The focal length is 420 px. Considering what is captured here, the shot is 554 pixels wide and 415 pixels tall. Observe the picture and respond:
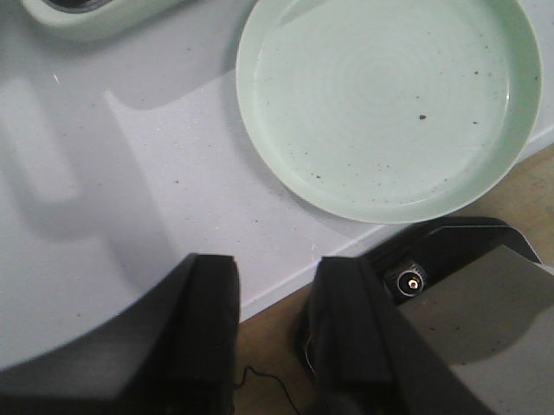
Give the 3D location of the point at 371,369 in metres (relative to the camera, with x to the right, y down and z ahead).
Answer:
(0.016, 0.031, 0.073)

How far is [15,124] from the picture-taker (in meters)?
0.285

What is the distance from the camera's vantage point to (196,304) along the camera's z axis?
0.296ft

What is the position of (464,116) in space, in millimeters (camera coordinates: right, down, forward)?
(118, -46, 271)

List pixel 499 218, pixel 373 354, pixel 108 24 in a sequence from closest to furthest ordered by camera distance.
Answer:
pixel 373 354, pixel 108 24, pixel 499 218

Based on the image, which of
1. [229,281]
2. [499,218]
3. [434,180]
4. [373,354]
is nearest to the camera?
[373,354]

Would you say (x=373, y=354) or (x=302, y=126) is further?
(x=302, y=126)

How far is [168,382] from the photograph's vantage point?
73 mm

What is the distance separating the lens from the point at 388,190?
26.8 cm

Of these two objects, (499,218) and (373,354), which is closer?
(373,354)

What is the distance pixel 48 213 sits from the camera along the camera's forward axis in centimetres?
27.8

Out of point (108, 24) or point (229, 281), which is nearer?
point (229, 281)

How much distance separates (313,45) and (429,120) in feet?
0.293

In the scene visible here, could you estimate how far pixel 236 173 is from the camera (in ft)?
0.911

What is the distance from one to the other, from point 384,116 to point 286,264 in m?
0.114

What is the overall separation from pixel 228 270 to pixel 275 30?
0.216m

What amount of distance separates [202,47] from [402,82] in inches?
5.29

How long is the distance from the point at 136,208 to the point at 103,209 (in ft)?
0.070

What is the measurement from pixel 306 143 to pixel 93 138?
0.141m

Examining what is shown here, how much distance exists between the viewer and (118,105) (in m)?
0.285

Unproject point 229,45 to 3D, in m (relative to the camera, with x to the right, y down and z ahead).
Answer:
(-0.032, -0.096, 0.287)

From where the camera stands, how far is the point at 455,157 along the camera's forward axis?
0.269 m

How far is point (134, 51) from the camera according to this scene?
28.9cm
